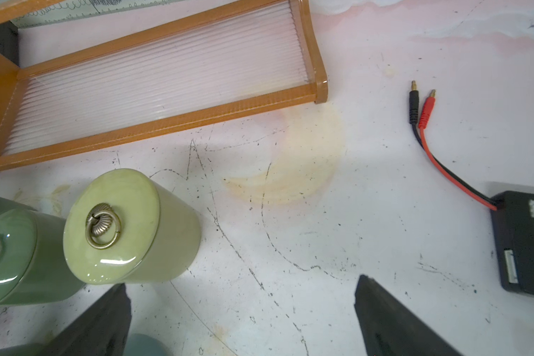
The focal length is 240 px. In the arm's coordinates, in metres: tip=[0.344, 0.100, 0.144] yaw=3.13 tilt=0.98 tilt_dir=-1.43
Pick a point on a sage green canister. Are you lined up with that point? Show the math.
Sage green canister: pixel (12, 267)
Going straight down, the gripper lands at: (274, 297)
Error right in the image ≈ -0.198 m
Error up in the image ≈ 0.016 m
Image right, in the arm's axes = (cos(yaw), sin(yaw)) = (cos(3.13), sin(3.13)) = (-1.000, 0.012)
Image up, in the arm's axes = (-sin(yaw), cos(yaw)) = (-0.012, -1.000)
Move = error right × image right + error up × image up = -0.198 × (-1.000, 0.012) + 0.016 × (-0.012, -1.000) = (0.198, -0.018) m
New position = tip + move = (0.344, 0.100) + (0.198, -0.018) = (0.542, 0.082) m
Distance to move = √(0.198² + (-0.018)²) = 0.199 m
Lined up (within 0.02 m)? 0.199 ≥ 0.02, so no
